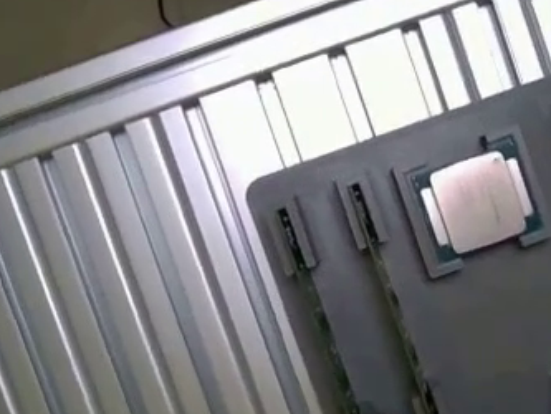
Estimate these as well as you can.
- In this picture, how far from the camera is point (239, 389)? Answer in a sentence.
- The range from the camera to point (239, 389) is 33.7 cm.
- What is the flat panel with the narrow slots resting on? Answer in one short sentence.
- It is resting on a ridged metal surface.
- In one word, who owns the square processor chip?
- Unknown
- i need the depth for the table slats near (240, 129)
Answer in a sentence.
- Measured from the camera, the table slats near (240, 129) is 34.0 cm away.
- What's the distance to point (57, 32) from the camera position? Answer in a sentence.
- Measured from the camera, point (57, 32) is 124.9 cm away.
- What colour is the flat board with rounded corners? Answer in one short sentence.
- The board is dark grey.
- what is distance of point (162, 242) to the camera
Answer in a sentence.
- Looking through the camera, point (162, 242) is about 34.5 cm away.
